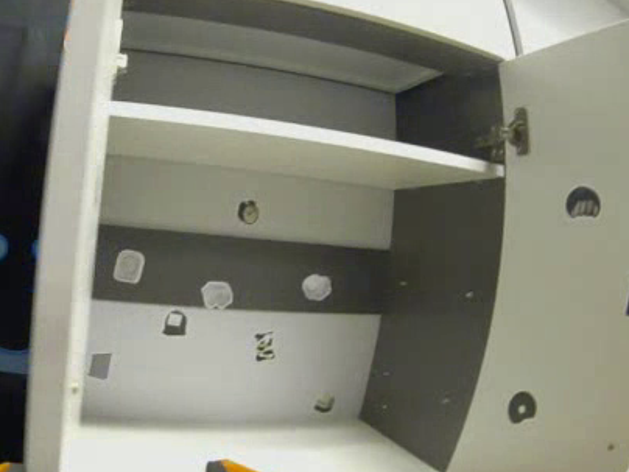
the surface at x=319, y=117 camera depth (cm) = 63.7
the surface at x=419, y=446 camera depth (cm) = 56.3
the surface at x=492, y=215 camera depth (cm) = 51.0
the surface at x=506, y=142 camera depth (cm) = 47.8
